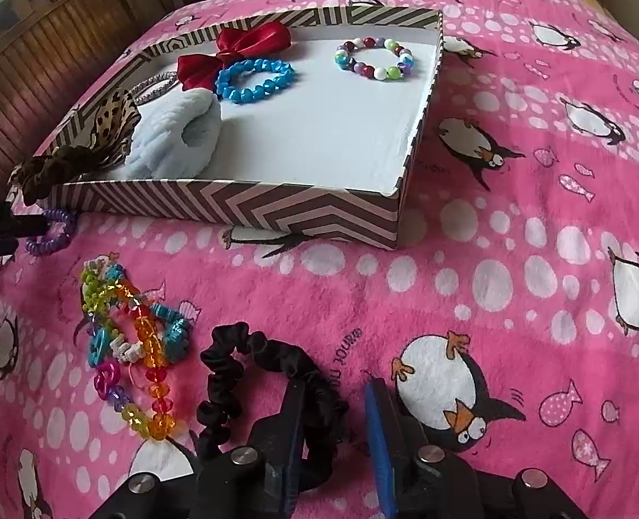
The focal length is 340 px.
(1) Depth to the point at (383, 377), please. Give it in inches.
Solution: 4.7
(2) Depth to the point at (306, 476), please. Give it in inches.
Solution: 3.8
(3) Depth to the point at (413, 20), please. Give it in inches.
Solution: 9.0
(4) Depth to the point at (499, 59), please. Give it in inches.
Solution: 8.7
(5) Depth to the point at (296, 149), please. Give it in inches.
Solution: 7.6
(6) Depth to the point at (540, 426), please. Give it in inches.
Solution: 3.7
